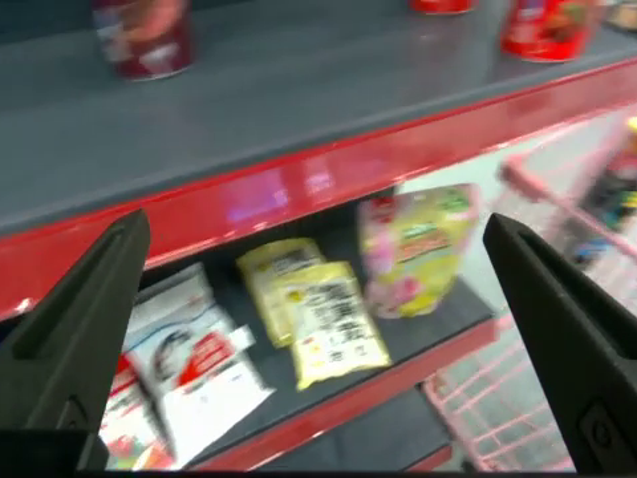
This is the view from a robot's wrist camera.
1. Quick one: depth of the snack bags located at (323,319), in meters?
Roughly 0.645 meters.
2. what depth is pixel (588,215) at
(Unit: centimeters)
Roughly 59.5 centimeters.
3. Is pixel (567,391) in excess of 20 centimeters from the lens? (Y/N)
N.
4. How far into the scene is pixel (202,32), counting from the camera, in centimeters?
Roughly 42.3 centimeters.
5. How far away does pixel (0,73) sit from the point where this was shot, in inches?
Roughly 14.0 inches.
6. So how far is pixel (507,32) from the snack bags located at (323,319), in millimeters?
Roughly 425 millimeters.
